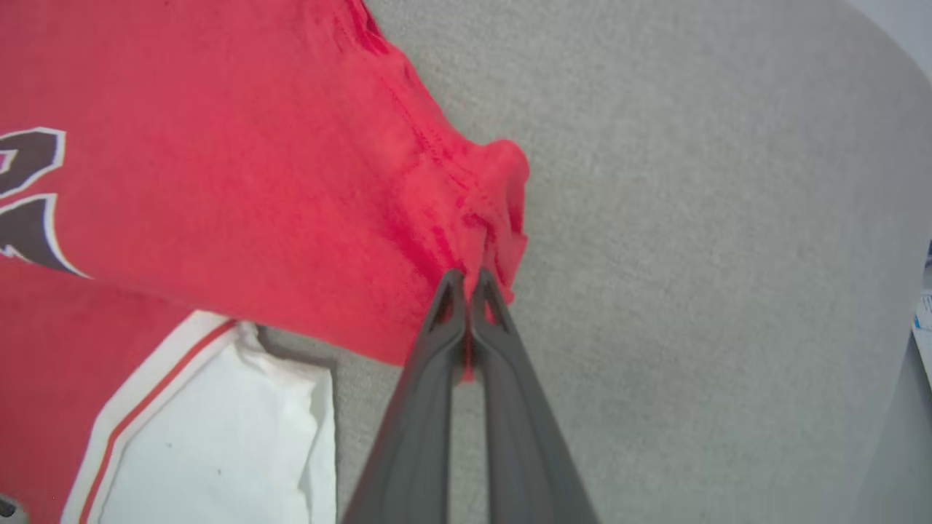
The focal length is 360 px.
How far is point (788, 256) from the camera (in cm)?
20.8
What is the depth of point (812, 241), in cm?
21.2
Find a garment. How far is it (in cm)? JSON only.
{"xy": [234, 148], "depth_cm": 16.2}
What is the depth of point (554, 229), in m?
0.186
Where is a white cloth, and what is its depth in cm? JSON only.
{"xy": [228, 459], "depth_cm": 16.7}
